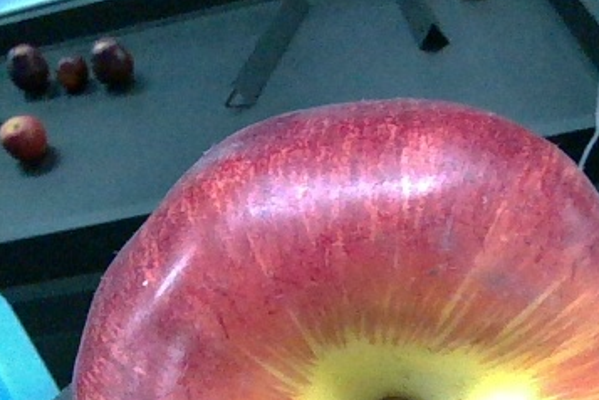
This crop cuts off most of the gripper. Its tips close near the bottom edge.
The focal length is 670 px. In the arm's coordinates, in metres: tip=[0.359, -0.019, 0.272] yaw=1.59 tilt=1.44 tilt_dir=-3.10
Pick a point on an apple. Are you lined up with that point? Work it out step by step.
Apple: pixel (385, 372)
Where the gripper would land if lowered straight down: (361, 395)
Offset right in the picture: about 0.006 m
Offset up in the picture: about -0.018 m (as if seen from straight overhead; perspective puts the point's pixel above the landing spot)
Picture right, in the arm's axes = (cos(yaw), sin(yaw)) = (cos(1.59), sin(1.59)) = (-0.019, 1.000)
Picture up, in the arm's axes = (-sin(yaw), cos(yaw)) = (-1.000, -0.019)
Move = offset right * picture right + offset up * picture up = 0.006 * (-0.019, 1.000) + (-0.018) * (-1.000, -0.019) = (0.018, 0.006) m
New position = tip + move = (0.359, -0.019) + (0.018, 0.006) = (0.377, -0.013) m
Length of the move = sqrt(0.018^2 + 0.006^2) = 0.019 m
Lined up (within 0.02 m)? 0.019 < 0.02, so yes
